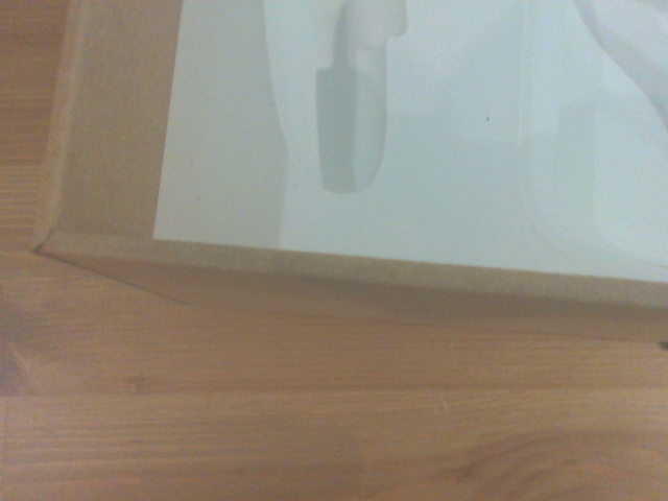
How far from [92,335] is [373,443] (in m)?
0.118

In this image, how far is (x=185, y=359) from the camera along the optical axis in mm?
249

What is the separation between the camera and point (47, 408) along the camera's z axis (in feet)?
0.811

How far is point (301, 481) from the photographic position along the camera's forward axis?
24.0cm

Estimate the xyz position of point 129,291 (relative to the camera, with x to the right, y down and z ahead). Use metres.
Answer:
(-0.080, 0.013, 0.253)

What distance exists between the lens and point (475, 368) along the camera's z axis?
0.244 m

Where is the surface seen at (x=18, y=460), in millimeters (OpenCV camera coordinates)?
(-120, 78, 244)

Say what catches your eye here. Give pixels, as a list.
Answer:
- white moulded insert [438, 125]

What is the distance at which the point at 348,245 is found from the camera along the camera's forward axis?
0.823ft

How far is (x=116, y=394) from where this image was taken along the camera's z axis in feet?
0.811

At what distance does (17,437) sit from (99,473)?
3.5 cm

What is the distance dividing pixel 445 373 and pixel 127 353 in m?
0.124

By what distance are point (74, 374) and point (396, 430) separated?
127mm

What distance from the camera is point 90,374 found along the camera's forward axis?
0.249m

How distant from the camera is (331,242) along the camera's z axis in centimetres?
25.1
